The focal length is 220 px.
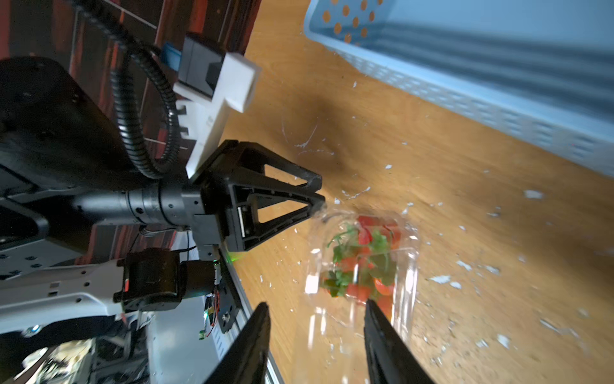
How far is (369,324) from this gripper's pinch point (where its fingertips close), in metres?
0.028

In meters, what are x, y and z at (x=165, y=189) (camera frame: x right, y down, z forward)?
(-0.112, -0.001, 0.169)

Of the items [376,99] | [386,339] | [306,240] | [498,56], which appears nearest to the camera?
[386,339]

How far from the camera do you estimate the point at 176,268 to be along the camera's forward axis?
370 millimetres

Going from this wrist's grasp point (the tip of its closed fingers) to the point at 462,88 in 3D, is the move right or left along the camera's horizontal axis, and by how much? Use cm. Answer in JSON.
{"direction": "right", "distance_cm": 7.3}

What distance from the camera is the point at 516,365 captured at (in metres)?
0.134

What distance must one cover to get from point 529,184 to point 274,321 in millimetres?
308

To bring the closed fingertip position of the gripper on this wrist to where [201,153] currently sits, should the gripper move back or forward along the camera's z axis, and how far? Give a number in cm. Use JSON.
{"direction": "forward", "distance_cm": 6.3}

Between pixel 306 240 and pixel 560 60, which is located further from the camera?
pixel 306 240

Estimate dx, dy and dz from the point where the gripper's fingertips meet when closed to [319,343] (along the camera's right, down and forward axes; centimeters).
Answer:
(1.3, 11.0, 14.9)

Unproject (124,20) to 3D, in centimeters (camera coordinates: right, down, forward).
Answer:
(-36.9, -31.8, 43.1)

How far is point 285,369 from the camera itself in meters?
0.278

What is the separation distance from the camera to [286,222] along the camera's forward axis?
19.2 cm

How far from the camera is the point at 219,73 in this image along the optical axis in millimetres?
143

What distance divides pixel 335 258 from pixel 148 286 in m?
0.303

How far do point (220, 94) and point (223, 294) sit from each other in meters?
0.356

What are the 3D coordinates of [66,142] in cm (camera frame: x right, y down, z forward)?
(-14.6, -2.7, 13.0)

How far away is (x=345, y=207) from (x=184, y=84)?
0.584ft

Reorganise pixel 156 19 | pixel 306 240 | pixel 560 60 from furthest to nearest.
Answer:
pixel 156 19 > pixel 306 240 > pixel 560 60

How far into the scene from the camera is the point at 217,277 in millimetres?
405

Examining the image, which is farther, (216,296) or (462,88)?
(216,296)

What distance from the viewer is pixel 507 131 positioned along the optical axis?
0.143m

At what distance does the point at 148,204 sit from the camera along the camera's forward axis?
0.173 meters

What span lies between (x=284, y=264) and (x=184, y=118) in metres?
0.214

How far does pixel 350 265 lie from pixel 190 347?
49.4 centimetres

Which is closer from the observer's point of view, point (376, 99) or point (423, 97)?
point (423, 97)

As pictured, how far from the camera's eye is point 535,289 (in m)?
0.132
